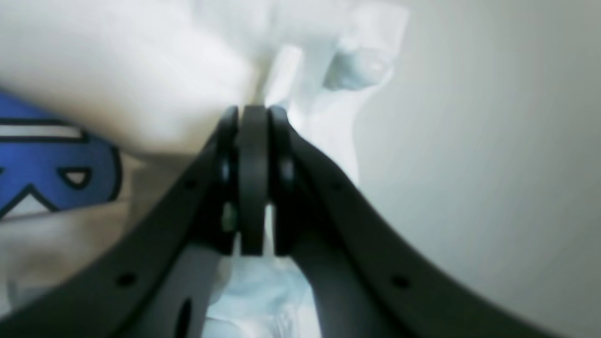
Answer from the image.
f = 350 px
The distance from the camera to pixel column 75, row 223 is 169 mm.
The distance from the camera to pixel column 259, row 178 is 89 mm.
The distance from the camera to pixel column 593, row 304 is 301 mm.
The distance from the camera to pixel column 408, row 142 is 217 mm.
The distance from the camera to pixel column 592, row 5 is 232 mm.
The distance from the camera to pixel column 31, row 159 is 158 mm.
